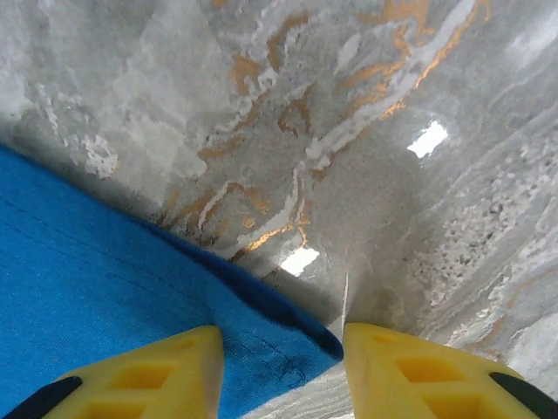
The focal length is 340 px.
depth of the spot at pixel (133,195)
(A) 2 cm
(B) 13 cm
(C) 4 cm
(D) 7 cm
Answer:
(D)
From the camera, how far is the spot at pixel (253,274)?
(A) 8 cm
(B) 5 cm
Answer:
(A)
Between the spot at pixel (280,278) and the spot at pixel (504,159), how far is it?
(A) 5 cm
(B) 2 cm
(C) 3 cm
(D) 10 cm
Answer:
(A)
